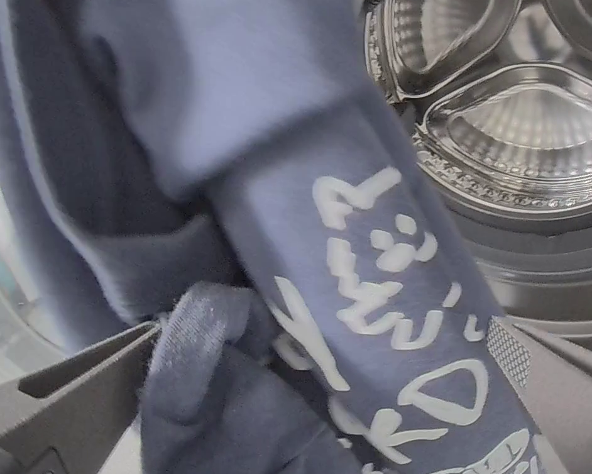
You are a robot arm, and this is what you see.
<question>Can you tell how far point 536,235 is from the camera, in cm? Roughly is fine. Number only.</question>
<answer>26</answer>
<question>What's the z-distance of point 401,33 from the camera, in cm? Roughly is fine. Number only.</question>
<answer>47</answer>
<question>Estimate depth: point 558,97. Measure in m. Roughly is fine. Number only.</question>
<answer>0.35</answer>
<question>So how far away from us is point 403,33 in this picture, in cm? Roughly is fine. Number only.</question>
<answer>47</answer>
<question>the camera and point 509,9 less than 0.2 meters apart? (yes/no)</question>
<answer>no</answer>
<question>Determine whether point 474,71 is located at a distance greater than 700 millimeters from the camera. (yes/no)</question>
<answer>no</answer>
